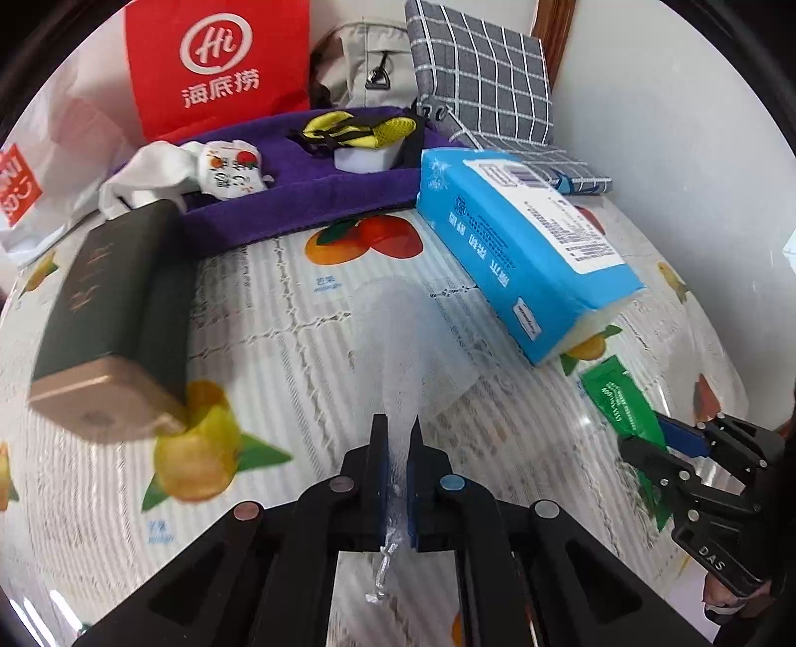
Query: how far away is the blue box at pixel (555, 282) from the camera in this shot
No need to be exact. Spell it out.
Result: thirteen centimetres
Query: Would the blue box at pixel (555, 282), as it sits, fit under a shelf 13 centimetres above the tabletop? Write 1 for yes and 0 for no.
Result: 1
